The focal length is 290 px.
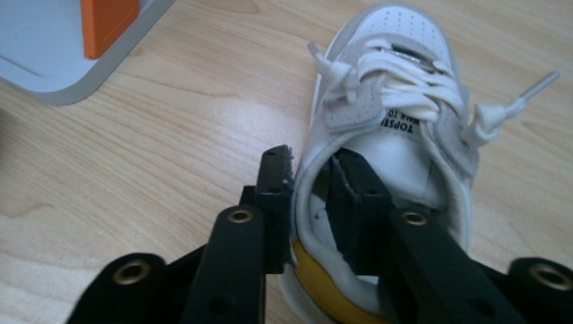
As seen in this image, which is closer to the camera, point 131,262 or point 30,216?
point 131,262

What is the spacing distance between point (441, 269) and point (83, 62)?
18.5cm

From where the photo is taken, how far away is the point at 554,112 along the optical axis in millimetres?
171

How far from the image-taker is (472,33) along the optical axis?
0.622 ft

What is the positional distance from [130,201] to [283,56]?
4.60 inches

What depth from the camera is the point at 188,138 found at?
156mm

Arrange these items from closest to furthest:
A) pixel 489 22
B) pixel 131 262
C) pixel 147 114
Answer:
pixel 131 262
pixel 147 114
pixel 489 22

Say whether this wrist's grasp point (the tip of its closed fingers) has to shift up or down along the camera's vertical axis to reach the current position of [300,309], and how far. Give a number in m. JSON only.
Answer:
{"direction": "down", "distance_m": 0.048}

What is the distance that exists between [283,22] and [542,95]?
0.537 ft

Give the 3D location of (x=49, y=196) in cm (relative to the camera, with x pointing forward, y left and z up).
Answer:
(14.3, 11.6, -1.7)

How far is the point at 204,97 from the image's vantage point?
0.165 m

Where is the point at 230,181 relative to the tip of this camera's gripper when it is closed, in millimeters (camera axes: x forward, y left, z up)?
(37, 37, -4)

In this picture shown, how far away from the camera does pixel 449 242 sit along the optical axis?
63mm

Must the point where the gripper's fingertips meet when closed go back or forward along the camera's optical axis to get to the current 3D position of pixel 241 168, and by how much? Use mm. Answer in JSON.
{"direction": "forward", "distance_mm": 39}

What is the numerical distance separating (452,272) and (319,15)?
0.581ft

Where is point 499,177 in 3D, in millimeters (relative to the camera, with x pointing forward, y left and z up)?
(156, -114, -8)

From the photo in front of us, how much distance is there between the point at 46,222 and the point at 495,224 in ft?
0.720

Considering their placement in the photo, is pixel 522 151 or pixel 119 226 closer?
pixel 119 226

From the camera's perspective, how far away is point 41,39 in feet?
0.529

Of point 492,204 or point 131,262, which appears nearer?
point 131,262

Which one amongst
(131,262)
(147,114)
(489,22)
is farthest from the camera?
(489,22)

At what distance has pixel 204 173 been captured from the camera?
0.492ft

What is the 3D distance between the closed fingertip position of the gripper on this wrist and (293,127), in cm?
5.5

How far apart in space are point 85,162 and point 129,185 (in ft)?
0.088

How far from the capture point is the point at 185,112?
0.529ft

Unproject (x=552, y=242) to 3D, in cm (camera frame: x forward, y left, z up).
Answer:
(14.5, -13.2, -4.0)

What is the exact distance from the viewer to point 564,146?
164 millimetres
